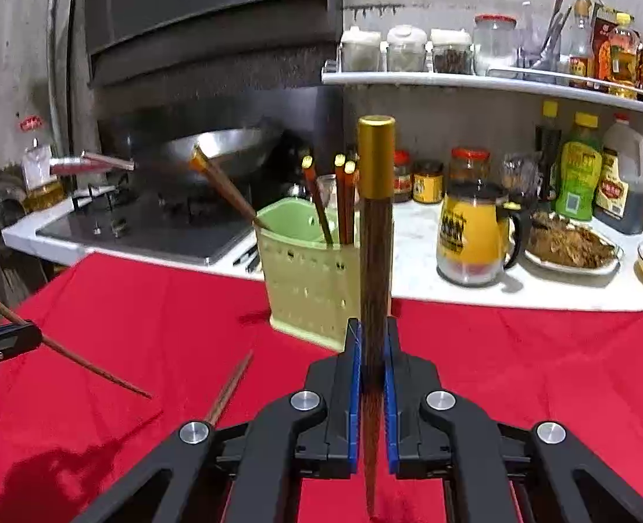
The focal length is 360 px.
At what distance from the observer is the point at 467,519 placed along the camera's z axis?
41 millimetres

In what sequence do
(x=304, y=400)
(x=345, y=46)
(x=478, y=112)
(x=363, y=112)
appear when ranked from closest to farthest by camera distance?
(x=304, y=400), (x=345, y=46), (x=478, y=112), (x=363, y=112)

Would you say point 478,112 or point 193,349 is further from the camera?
point 478,112

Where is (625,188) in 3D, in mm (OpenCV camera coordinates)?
(633, -146, 539)

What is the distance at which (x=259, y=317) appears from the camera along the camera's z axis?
450mm

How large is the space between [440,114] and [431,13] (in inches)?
9.48

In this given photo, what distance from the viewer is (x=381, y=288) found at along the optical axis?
83 mm

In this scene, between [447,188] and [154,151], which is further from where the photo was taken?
[154,151]

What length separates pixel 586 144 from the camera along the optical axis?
575mm

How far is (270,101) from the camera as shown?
2.747 feet

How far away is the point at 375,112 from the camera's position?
30.38 inches

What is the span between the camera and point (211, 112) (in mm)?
902

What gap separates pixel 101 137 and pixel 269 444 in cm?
139.4

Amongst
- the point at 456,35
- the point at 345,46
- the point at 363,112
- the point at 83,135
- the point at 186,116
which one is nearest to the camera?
the point at 456,35

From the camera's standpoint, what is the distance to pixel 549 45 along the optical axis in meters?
0.494

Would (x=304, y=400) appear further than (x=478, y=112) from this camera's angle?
No

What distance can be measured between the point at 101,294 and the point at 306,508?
466 millimetres

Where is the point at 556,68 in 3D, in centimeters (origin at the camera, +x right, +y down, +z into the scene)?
(44.6, -37.5, 50.9)

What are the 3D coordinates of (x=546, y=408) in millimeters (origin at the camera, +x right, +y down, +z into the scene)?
(209, 146, 272)

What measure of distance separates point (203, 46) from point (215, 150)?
0.289m

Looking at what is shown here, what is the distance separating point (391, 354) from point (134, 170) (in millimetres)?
677

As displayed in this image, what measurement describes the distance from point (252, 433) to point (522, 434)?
5.7 centimetres

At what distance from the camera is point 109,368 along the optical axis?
36.9 centimetres
